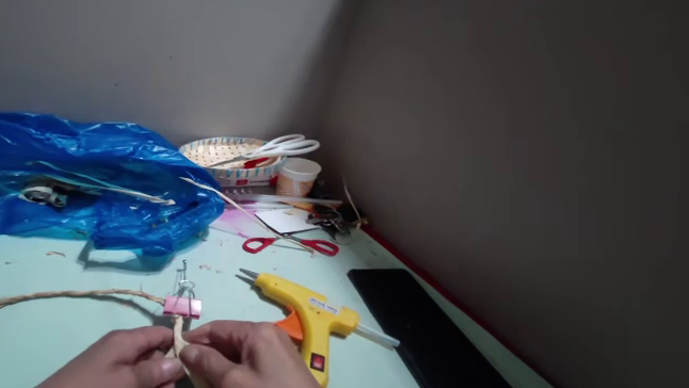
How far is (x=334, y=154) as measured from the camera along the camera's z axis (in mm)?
614

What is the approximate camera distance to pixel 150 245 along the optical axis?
313 mm

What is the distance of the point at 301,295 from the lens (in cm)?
35.4

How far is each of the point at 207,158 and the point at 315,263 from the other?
0.290 m

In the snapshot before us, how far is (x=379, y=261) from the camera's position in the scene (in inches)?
18.75

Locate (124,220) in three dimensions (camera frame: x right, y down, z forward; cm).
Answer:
(-24.6, 4.7, 33.6)

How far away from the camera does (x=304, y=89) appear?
23.83 inches

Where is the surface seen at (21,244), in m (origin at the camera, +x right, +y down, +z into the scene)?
(-0.365, 0.087, 0.299)

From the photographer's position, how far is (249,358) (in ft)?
0.756

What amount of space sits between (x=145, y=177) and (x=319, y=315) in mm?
331

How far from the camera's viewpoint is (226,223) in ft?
1.497

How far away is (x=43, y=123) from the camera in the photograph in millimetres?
307

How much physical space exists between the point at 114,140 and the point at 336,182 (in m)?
0.373

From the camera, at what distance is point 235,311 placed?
327 millimetres

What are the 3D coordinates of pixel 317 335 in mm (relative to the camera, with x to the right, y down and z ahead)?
(-26, 161, 318)
